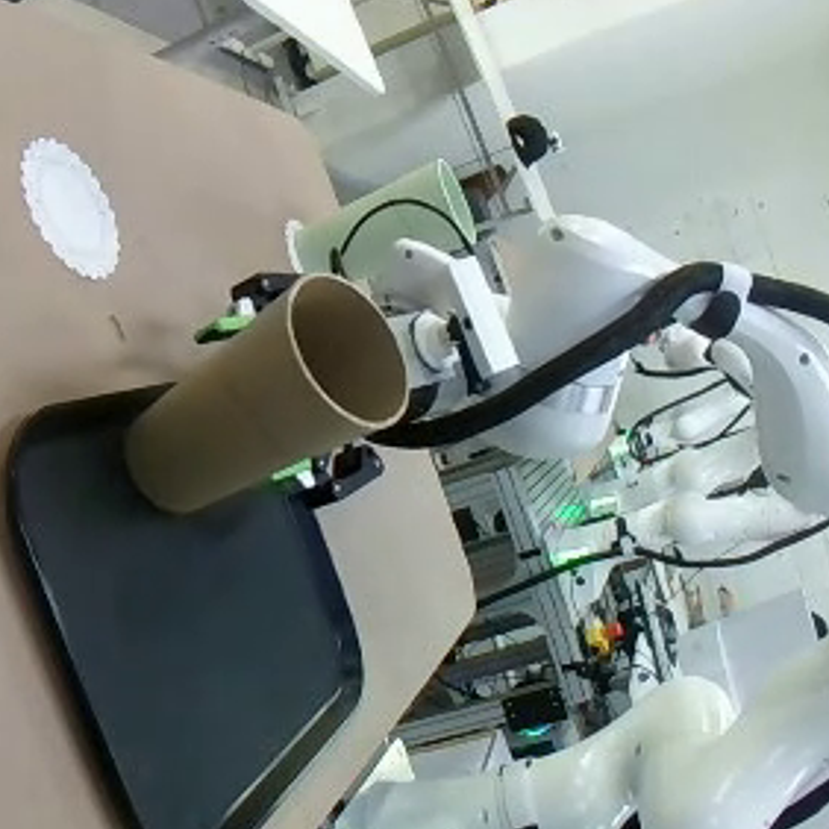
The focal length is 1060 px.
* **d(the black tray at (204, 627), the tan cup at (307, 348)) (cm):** 17.9
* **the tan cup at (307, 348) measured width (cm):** 8.0
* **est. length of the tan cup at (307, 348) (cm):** 16.8
